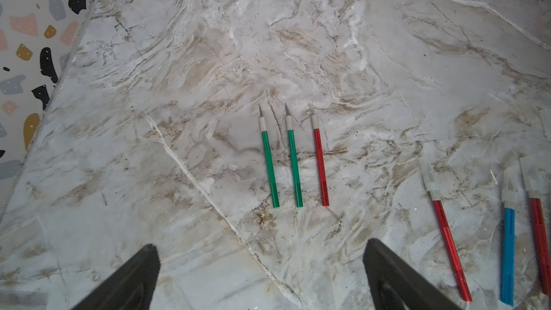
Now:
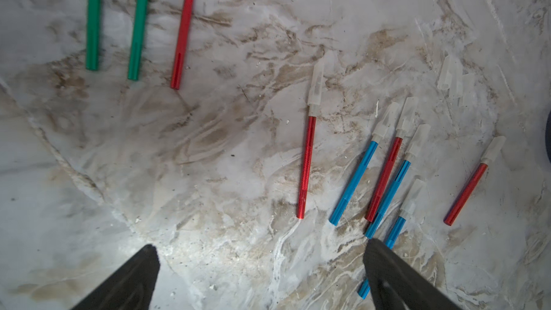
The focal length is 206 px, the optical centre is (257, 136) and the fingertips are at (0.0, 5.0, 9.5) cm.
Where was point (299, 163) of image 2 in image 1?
[441, 244]
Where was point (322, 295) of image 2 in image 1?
out of view
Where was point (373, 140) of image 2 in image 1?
[507, 206]
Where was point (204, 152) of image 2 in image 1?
[359, 250]
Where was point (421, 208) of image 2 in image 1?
out of view
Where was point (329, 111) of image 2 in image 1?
[448, 190]
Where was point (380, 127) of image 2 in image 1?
[508, 193]
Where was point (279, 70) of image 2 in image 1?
[392, 170]
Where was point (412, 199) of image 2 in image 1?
out of view
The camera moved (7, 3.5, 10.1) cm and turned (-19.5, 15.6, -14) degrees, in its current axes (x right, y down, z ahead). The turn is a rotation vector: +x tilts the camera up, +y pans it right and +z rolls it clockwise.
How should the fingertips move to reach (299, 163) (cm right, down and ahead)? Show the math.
Match in image 1: (441, 244)
Lens distortion: small, but non-square pixels can throw off triangulation
Depth ≈ 20.7 cm
Right of the camera ≈ 4.2 cm
Down from the camera ≈ 2.5 cm
Offset = (right, down, depth) - fingertips = (4.2, 2.5, 20.7) - (0.0, 5.0, 9.5) = (4.2, -2.5, 11.2) cm
If I closed now, would that point be between the fingertips? no
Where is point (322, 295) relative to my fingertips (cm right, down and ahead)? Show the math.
Match in image 1: out of view, so can't triangulate
Depth ≈ 21.6 cm
Right of the camera ≈ 6.8 cm
Down from the camera ≈ 15.6 cm
Offset = (right, down, depth) - fingertips = (6.8, 15.6, 21.6) - (0.0, 5.0, 9.5) = (6.8, 10.6, 12.1) cm
If I closed now, would that point be between the fingertips? no
